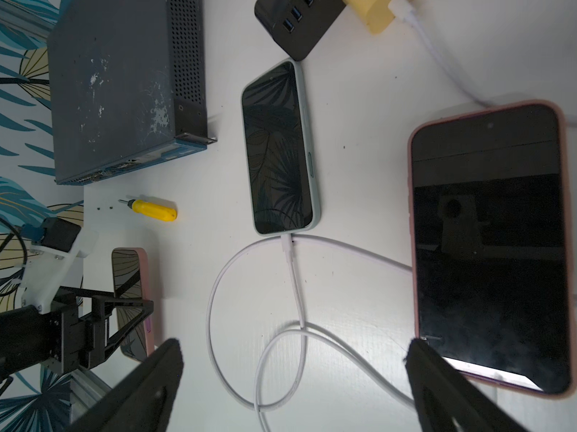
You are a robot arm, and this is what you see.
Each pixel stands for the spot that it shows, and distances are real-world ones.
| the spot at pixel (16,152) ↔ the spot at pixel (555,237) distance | 82.5 cm |
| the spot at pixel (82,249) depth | 28.7 cm |
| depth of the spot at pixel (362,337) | 19.4 cm |
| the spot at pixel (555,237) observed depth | 12.3 cm |
